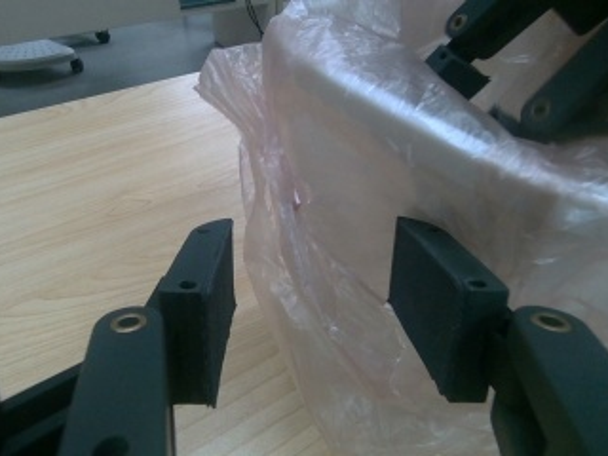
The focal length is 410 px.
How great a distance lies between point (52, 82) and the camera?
1.61 metres

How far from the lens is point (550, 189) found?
0.08 metres

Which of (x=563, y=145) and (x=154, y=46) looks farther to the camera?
(x=154, y=46)

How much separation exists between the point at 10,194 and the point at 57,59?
5.490 feet

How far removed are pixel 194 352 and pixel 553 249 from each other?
2.94 inches

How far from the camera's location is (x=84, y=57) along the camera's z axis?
178.5 centimetres

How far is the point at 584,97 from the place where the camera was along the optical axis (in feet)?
0.36

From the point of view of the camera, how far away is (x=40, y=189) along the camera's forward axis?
0.29 meters

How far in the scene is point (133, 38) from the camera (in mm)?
1978

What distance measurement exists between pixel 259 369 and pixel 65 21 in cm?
138.8

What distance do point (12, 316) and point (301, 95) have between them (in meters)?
0.21

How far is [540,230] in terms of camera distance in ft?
0.28

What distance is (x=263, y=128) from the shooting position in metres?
0.13

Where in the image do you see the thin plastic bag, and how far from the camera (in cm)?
(439, 162), 8.7 cm

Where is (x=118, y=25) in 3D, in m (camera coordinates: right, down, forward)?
(-0.598, -0.654, 1.274)

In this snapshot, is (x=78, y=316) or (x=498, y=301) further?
(x=78, y=316)

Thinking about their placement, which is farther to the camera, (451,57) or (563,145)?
(451,57)

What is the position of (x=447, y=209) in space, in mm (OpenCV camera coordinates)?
(31, -4, 93)
